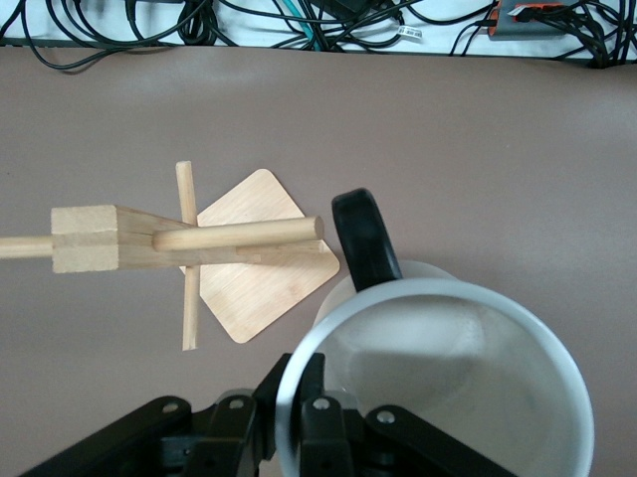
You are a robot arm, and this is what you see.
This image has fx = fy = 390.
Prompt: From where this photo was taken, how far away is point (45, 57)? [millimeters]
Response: 499 millimeters

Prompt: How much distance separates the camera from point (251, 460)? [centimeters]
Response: 9.4 centimeters

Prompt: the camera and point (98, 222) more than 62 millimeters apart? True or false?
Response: true

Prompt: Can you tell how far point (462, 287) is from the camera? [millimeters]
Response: 118 millimeters

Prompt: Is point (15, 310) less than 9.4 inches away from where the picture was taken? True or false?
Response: false

